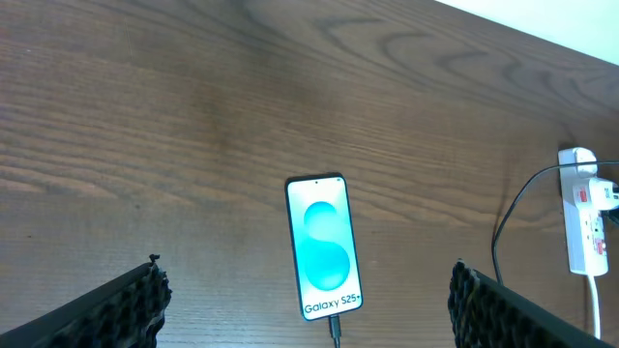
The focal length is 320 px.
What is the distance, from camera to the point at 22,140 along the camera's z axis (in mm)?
289

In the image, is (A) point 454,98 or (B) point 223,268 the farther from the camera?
(A) point 454,98

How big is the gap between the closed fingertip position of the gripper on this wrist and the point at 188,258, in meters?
0.263

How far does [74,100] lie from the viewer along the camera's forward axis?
1.011 feet

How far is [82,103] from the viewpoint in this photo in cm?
31.0

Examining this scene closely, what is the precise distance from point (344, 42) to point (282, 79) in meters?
0.110

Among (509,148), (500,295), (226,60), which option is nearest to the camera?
(500,295)

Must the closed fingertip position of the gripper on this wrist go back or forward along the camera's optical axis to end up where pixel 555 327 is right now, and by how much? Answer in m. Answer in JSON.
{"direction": "back", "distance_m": 0.032}

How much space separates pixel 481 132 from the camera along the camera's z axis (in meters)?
0.484

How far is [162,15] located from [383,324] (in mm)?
442

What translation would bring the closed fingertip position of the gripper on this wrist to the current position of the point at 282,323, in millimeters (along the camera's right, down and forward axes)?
(-31, 129, 246)

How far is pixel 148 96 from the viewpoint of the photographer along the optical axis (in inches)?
13.06

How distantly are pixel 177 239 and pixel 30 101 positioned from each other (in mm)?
189

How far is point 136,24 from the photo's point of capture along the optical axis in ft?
1.110

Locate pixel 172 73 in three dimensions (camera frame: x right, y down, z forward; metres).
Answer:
(-0.153, -0.110, 0.343)

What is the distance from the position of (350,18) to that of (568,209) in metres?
0.463

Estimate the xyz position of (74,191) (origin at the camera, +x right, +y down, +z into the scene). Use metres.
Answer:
(-0.226, 0.017, 0.297)

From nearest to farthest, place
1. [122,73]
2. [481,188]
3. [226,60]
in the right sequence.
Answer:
[122,73] → [226,60] → [481,188]

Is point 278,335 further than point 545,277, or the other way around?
point 545,277

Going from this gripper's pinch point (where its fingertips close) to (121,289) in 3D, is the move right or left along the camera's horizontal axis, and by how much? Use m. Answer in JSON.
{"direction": "left", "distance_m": 0.047}

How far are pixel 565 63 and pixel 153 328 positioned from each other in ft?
2.501

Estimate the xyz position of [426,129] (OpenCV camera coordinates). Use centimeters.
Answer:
(16.3, -6.5, 44.8)

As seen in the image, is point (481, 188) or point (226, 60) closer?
point (226, 60)

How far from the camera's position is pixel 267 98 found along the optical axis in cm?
37.6

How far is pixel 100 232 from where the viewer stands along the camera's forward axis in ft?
0.979

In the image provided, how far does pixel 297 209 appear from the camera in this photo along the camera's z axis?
360 millimetres

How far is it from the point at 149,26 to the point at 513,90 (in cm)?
54.8
